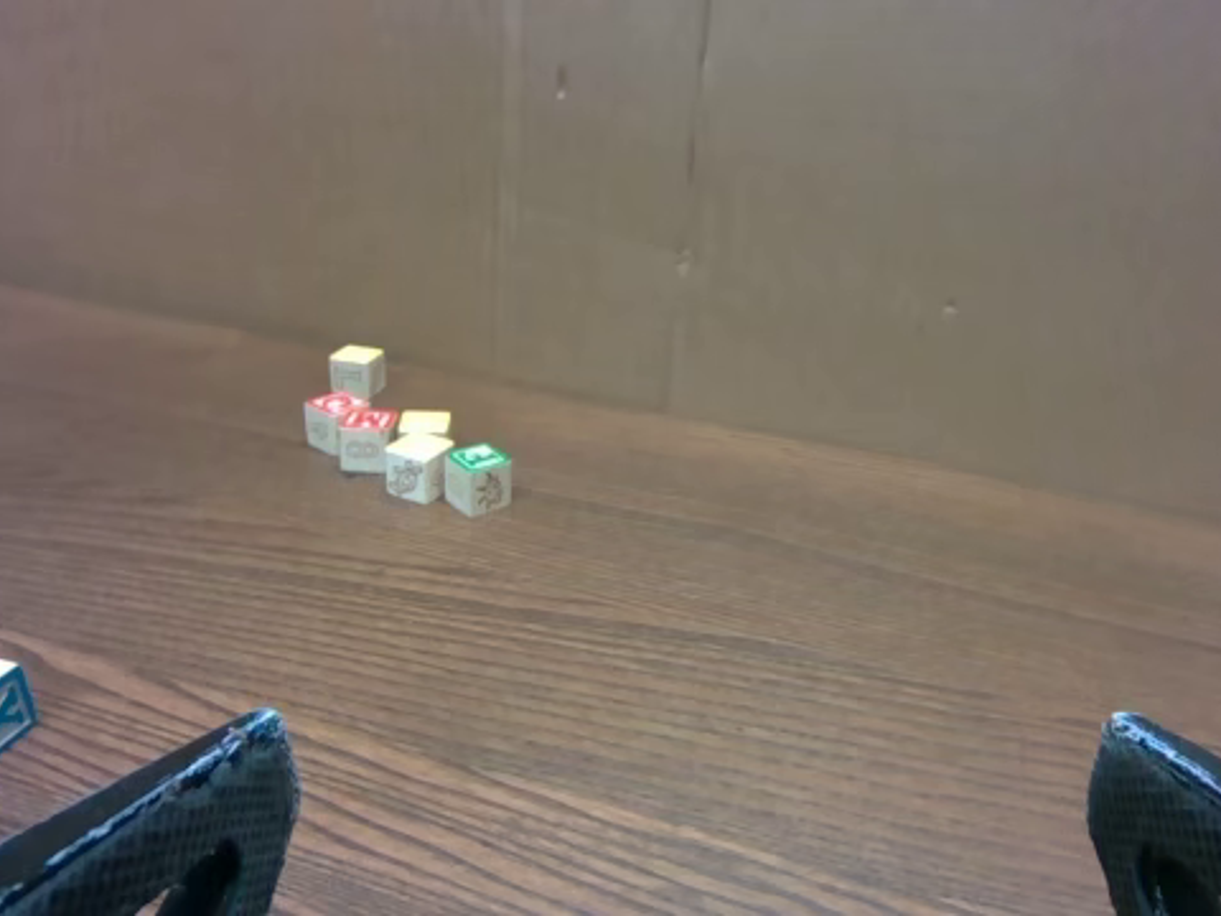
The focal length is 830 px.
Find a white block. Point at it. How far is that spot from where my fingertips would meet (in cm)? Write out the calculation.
Where the fingertips would meet: at (685, 757), depth ≈ 9.5 cm
White block: at (415, 456), depth ≈ 48.3 cm
Forward = object depth − fingertip depth = 48.3 − 9.5 = 38.8 cm
Right of the fingertips ≈ -15.9 cm
Down from the fingertips ≈ -3.3 cm
Total distance = √(forward² + right² + down²) = √(38.8² + (-15.9)² + (-3.3)²) = 42.1 cm
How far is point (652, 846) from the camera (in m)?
0.297
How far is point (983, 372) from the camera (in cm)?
58.0
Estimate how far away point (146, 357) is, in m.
0.652
